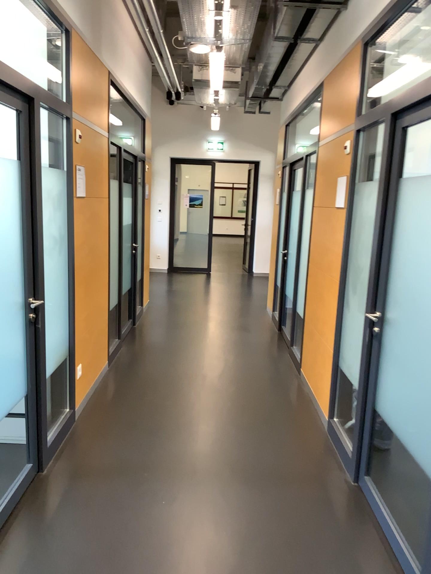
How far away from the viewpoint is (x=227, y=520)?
238cm

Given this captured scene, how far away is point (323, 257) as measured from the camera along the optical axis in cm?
366

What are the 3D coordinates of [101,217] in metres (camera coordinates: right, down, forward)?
(-0.90, -0.50, 3.76)

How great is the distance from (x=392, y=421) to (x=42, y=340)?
1.93 m

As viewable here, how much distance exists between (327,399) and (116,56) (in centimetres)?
352

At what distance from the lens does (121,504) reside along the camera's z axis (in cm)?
247

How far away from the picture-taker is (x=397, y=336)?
7.62 feet

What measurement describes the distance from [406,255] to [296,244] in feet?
8.70

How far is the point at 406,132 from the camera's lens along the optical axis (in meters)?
2.30

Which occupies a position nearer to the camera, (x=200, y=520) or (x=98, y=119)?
(x=200, y=520)

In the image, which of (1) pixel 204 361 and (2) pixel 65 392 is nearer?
(2) pixel 65 392

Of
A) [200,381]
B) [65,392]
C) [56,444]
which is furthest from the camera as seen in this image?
[200,381]

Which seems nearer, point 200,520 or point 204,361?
point 200,520

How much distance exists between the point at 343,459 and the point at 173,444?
1.08 meters

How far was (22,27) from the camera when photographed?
131 inches

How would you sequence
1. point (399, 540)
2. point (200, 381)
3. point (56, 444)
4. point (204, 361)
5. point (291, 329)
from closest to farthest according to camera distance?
1. point (399, 540)
2. point (56, 444)
3. point (200, 381)
4. point (204, 361)
5. point (291, 329)

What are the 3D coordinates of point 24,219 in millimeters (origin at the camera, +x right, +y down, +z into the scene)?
(-986, -317, 2475)

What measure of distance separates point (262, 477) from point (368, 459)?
61 centimetres

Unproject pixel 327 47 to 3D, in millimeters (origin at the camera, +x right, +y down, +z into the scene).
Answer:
(906, -1873, 3820)

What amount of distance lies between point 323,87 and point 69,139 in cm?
196

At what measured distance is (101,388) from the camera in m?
3.91

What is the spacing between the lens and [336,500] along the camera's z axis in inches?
101

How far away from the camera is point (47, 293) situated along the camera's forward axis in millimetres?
2838
